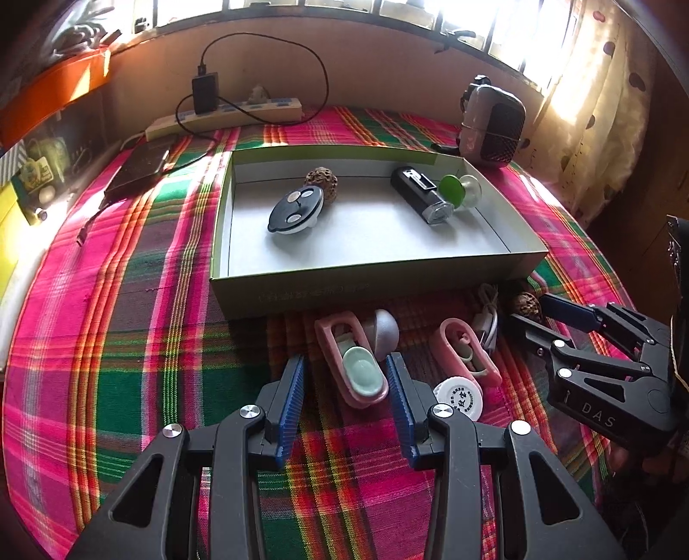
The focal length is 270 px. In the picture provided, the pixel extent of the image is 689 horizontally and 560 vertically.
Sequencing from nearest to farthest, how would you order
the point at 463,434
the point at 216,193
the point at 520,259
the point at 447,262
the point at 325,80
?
the point at 463,434 → the point at 447,262 → the point at 520,259 → the point at 216,193 → the point at 325,80

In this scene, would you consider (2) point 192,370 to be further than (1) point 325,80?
No

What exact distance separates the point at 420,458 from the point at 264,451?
4.6cm

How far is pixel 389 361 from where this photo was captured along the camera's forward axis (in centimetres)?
10.9

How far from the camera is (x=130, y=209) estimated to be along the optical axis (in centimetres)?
18.4

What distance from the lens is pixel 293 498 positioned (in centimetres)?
9.0

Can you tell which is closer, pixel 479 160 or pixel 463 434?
pixel 463 434

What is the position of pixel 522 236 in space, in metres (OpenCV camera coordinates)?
(0.157, -0.050, 0.193)

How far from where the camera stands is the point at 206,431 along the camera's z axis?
0.070m

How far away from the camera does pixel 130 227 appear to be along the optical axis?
172 mm

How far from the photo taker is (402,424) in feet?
0.261

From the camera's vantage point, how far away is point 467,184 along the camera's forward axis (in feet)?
0.729

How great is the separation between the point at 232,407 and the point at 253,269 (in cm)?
8.6

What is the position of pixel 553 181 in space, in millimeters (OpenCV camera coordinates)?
(611, -325, 543)

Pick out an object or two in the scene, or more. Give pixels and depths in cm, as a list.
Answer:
- plaid tabletop [129,345]: 11.7 cm
- box [370,284]: 14.2 cm
- grey half-ball [386,330]: 12.1 cm

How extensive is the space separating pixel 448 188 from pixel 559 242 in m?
0.182

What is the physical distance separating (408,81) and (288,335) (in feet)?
1.830

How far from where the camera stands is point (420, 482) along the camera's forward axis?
3.92 inches
